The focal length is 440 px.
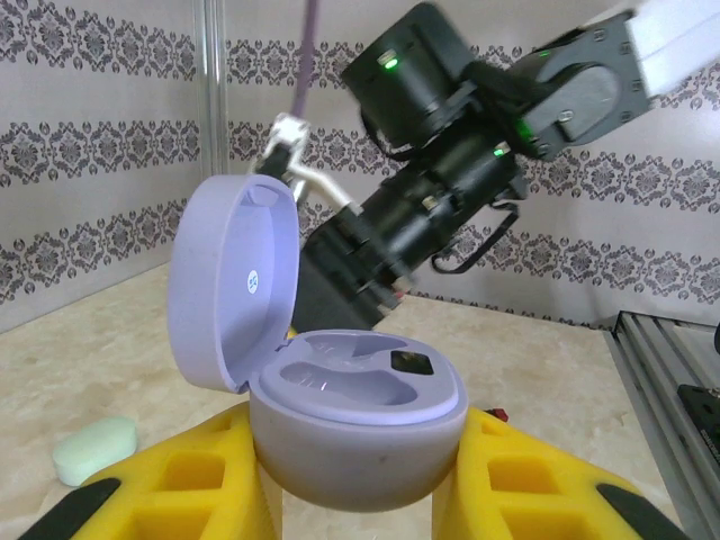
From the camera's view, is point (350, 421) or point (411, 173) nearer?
point (350, 421)

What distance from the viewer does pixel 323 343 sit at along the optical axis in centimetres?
9.9

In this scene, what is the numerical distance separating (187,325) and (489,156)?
0.813ft

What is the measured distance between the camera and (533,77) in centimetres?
25.3

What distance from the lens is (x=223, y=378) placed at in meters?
0.071

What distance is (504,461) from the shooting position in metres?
0.069

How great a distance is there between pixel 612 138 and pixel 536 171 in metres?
0.108

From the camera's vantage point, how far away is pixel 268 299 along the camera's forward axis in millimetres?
110

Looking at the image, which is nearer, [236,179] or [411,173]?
[236,179]

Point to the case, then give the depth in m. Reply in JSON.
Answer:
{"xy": [353, 421], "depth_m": 0.064}

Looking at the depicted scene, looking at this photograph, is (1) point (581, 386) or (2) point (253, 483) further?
(1) point (581, 386)

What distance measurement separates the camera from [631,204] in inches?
25.18

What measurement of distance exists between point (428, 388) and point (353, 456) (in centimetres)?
1.9

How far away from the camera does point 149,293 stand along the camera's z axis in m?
0.654

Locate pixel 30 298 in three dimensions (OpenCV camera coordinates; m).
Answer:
(-0.406, 0.032, 0.552)

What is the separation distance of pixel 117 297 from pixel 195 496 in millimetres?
654

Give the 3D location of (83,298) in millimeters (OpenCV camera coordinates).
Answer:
(-379, 35, 620)

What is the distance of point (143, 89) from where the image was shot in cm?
66.5
